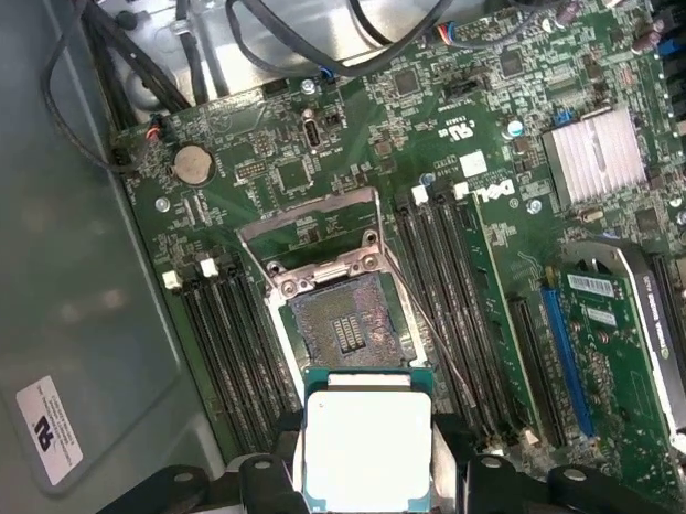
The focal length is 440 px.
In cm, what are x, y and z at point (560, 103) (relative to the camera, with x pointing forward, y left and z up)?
(24.2, -12.2, 8.6)

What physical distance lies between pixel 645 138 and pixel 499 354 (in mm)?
149

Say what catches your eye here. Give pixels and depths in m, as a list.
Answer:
- heatsink (595, 154): 0.233 m
- open motherboard socket (344, 324): 0.244 m
- cpu (368, 447): 0.141 m

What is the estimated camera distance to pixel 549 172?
245mm

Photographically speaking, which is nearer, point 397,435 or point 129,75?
point 397,435

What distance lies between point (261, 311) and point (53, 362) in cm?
11.3

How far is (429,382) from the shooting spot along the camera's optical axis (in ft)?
0.486

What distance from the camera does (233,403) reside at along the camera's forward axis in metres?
0.246

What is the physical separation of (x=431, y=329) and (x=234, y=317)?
111mm

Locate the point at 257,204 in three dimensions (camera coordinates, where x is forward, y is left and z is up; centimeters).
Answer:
(24.1, 4.7, 2.9)

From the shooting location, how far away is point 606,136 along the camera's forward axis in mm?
233

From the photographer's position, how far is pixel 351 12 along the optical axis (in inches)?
9.65

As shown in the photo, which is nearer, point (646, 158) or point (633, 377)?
point (633, 377)

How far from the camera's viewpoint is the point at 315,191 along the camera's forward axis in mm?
242

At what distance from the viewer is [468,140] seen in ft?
0.795

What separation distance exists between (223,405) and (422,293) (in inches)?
5.07

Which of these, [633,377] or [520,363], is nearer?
[633,377]

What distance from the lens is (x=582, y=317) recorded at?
219 mm
